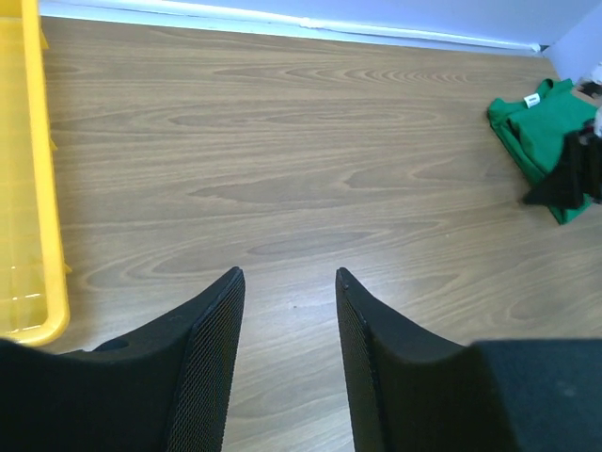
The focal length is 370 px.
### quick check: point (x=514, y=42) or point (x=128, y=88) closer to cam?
point (x=128, y=88)

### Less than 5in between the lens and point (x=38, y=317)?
no

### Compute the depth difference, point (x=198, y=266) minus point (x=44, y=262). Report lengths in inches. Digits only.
3.9

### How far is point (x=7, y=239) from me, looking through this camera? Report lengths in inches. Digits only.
12.6

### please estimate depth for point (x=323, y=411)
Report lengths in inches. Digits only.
14.3

